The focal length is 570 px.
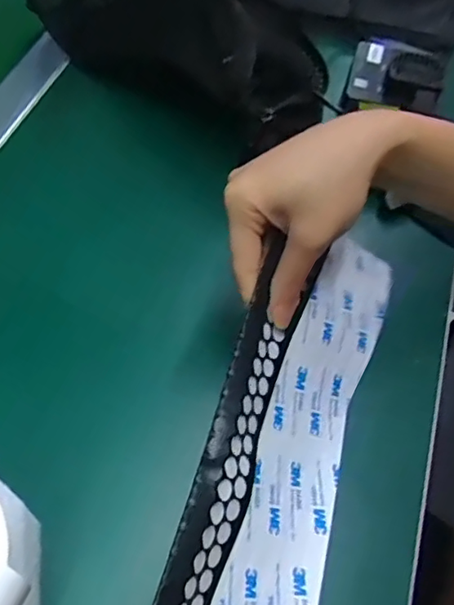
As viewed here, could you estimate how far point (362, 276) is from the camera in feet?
1.16

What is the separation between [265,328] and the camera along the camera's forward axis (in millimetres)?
298

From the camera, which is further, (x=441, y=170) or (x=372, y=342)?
(x=372, y=342)

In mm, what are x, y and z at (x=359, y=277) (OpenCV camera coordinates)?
(79, -15, 352)

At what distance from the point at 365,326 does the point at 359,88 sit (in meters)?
0.20

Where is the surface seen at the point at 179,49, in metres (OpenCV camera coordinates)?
(-0.038, -0.199, 0.460)

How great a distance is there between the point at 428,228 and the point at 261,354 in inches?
7.43

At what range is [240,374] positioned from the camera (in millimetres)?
276

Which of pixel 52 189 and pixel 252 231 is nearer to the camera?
pixel 252 231

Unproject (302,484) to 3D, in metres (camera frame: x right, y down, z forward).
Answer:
(0.039, 0.094, 0.295)

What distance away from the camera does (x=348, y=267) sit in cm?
34.7

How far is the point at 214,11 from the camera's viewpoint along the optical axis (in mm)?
423

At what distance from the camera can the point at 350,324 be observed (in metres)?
0.34

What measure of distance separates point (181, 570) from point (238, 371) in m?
0.09

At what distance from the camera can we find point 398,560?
45.3 centimetres

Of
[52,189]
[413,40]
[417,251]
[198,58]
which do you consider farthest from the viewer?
[52,189]

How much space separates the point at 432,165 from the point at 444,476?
1113mm

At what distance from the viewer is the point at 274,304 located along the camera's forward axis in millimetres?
298

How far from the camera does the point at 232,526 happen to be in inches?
10.01

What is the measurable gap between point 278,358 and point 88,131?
34.6 centimetres

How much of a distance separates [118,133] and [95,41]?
0.08 metres

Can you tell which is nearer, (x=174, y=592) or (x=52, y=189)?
(x=174, y=592)

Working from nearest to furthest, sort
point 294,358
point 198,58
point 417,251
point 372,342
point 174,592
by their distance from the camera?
1. point 174,592
2. point 294,358
3. point 372,342
4. point 417,251
5. point 198,58
